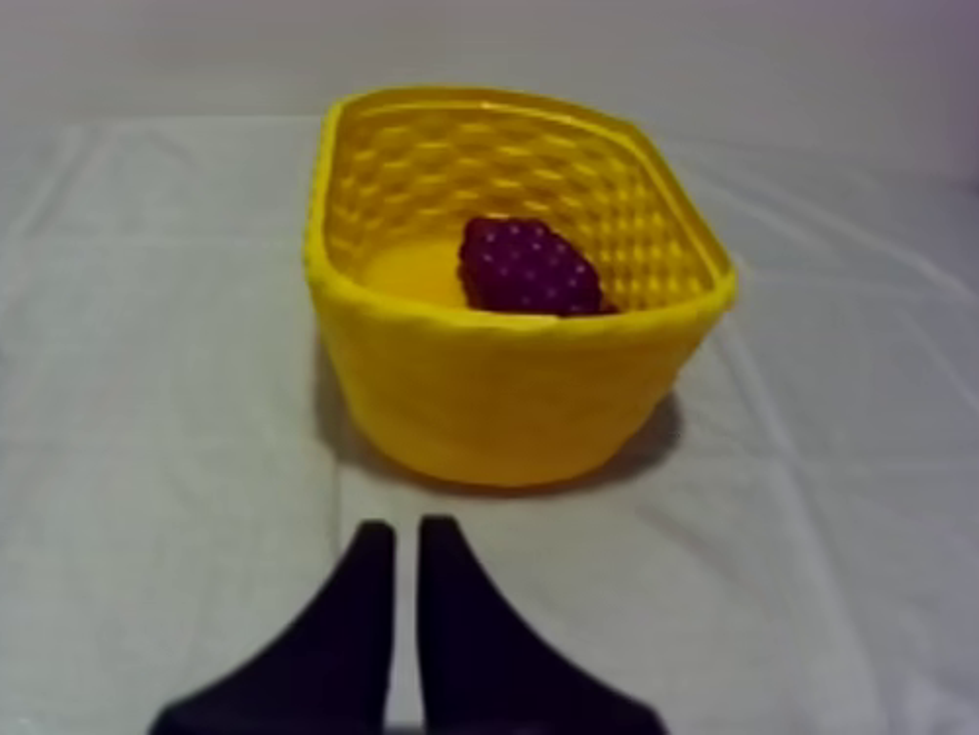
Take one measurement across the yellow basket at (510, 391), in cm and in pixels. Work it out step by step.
Real span ≈ 15.8 cm
Edge pixels: (305, 265), (718, 317)
Apparent span = √((718 - 305)² + (317 - 265)²) = 416 px
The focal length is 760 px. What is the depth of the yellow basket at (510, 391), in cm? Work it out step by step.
Distance = focal length × real span / apparent span = 760 × 15.8 / 416 = 28.9 cm
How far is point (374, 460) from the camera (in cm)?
34.8
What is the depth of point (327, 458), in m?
0.347
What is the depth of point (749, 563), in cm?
31.4
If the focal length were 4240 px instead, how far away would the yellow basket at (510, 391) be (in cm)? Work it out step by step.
Distance = focal length × real span / apparent span = 4240 × 15.8 / 416 = 161.0 cm
